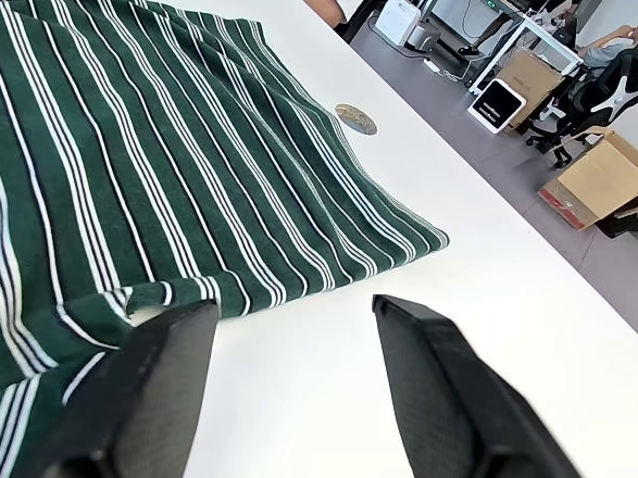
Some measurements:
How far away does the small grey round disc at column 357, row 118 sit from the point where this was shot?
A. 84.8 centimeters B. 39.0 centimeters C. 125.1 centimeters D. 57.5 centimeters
B

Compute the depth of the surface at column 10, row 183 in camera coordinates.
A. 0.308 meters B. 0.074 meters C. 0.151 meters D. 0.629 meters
C

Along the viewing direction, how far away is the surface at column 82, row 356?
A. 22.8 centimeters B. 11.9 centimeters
B

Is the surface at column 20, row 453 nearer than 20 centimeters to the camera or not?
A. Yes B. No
A

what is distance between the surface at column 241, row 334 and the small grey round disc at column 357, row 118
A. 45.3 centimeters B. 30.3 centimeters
B

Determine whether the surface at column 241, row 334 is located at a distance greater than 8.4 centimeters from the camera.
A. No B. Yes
B

